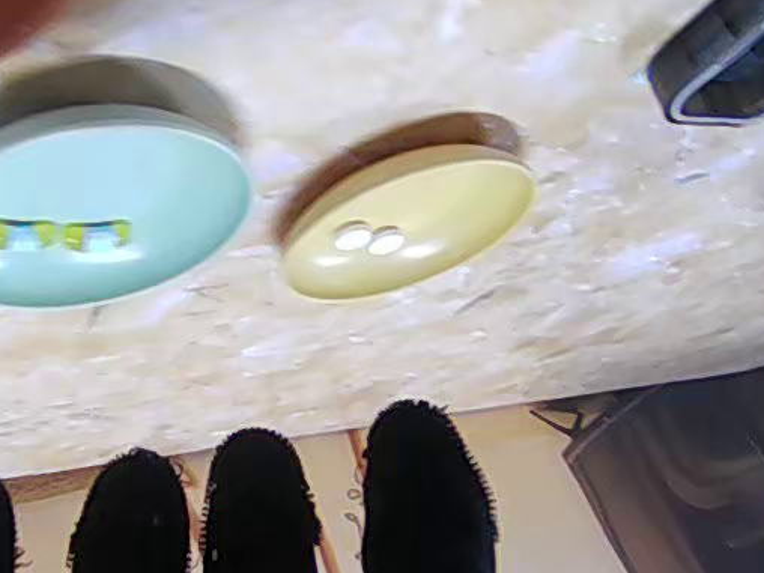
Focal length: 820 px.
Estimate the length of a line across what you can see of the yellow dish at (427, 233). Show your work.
Actual size: about 9.4 cm
Edges: (283, 271), (525, 167)
Size in the image = sqrt((525 - 283)^2 + (271 - 167)^2) = 263 px
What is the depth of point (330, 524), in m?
0.635
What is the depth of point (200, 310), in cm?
37.5
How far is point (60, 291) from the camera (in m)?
0.281
